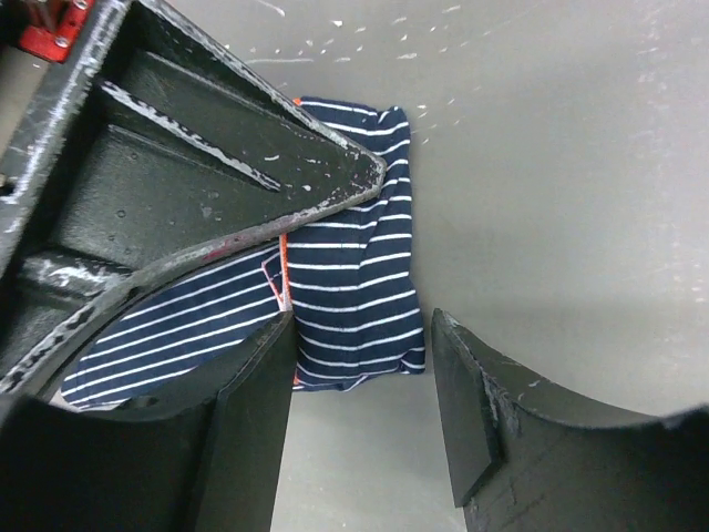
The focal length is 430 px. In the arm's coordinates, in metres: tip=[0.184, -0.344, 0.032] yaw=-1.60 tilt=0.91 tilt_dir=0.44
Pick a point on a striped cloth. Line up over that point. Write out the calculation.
Striped cloth: pixel (356, 302)
Where the gripper would land: (366, 321)
Gap right in the image ≈ -0.004 m
Gap up in the image ≈ 0.007 m
Image right, in the arm's axes = (cos(yaw), sin(yaw)) = (cos(-1.60), sin(-1.60)) = (-0.029, -1.000)
Image up, in the arm's axes = (-sin(yaw), cos(yaw)) = (1.000, -0.029)
Move = gap right × image right + gap up × image up = -0.004 × (-0.029, -1.000) + 0.007 × (1.000, -0.029) = (0.007, 0.004) m
New position = tip + move = (0.184, -0.344) + (0.007, 0.004) = (0.191, -0.340) m
Length of the move = √(0.007² + 0.004²) = 0.008 m
Already lined up (within 0.02 m)? 0.008 < 0.02, so yes
